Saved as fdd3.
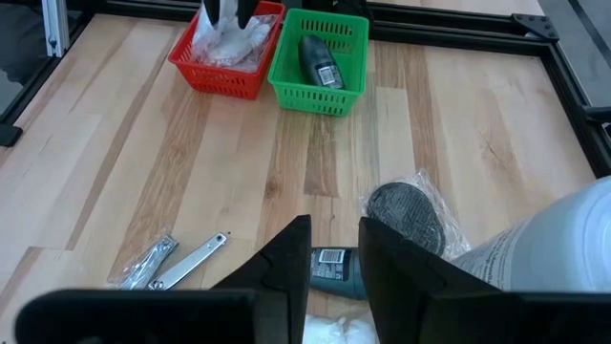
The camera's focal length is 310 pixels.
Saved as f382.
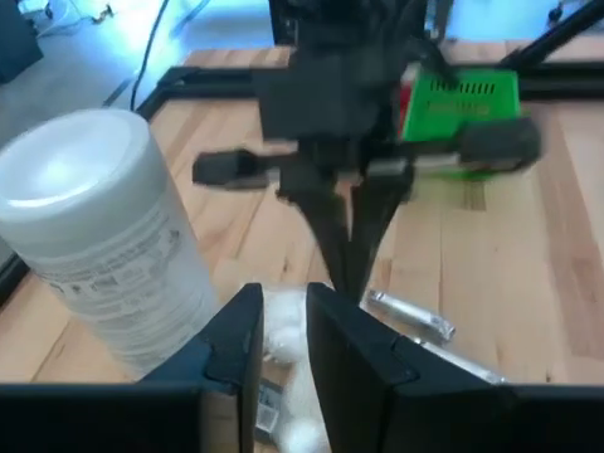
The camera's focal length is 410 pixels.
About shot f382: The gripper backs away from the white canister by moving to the right.
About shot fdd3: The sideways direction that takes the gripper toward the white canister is right.
